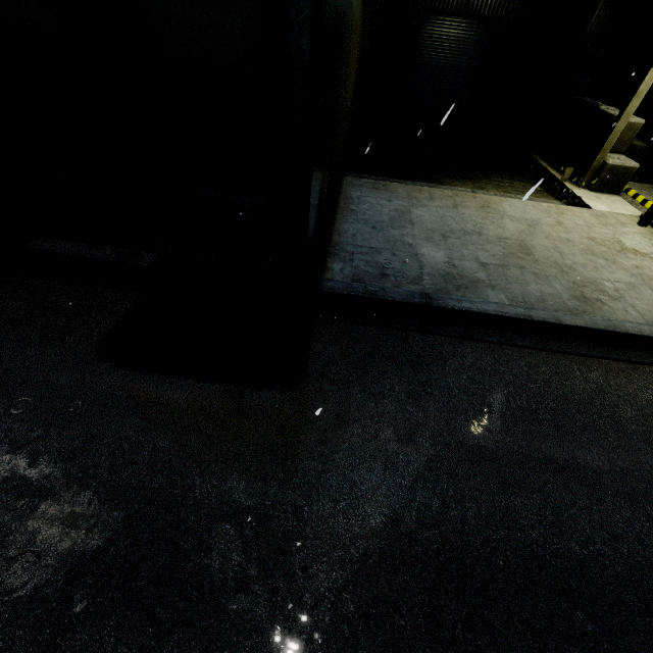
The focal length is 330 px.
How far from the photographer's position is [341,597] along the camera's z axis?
2.76 metres

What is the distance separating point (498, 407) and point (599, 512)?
4.54 feet

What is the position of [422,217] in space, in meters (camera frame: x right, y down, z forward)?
(2.27, -2.55, 7.67)

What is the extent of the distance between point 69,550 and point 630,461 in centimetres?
596

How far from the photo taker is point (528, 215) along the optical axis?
27.3 feet

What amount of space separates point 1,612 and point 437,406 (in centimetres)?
444

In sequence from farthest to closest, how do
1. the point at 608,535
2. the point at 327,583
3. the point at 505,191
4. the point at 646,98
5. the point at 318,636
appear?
the point at 646,98
the point at 505,191
the point at 608,535
the point at 327,583
the point at 318,636

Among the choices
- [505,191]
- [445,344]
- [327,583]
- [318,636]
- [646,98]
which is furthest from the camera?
[646,98]

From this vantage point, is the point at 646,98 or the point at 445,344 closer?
the point at 445,344

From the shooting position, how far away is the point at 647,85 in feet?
29.8

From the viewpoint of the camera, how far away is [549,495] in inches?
139

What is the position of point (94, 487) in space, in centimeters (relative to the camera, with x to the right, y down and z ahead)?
(-227, 157, 319)

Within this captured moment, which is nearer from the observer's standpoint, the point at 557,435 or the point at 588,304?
the point at 557,435

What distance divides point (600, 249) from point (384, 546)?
7990 millimetres

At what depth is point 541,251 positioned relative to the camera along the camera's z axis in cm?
699

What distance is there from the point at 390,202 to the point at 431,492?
6761 millimetres

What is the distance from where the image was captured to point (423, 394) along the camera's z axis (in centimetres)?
435

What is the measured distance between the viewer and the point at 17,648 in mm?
2385

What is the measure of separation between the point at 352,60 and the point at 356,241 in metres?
3.42

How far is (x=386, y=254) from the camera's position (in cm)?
632

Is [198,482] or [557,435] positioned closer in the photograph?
[198,482]

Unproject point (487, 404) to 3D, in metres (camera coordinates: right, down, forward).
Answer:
(2.13, 1.03, 4.32)

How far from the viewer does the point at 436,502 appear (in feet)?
11.1
